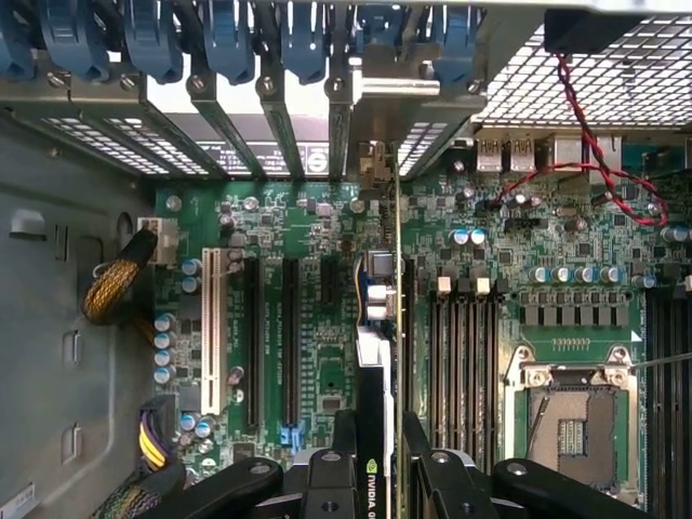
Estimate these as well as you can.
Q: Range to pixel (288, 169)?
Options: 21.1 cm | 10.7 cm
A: 21.1 cm
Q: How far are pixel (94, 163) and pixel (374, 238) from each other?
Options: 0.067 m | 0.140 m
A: 0.140 m
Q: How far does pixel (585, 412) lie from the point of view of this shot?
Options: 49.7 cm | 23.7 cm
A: 23.7 cm
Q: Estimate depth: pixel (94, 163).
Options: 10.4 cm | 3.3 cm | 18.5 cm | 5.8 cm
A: 18.5 cm
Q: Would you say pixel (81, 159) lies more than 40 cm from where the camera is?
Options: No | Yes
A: No
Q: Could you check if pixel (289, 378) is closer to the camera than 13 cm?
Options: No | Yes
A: No
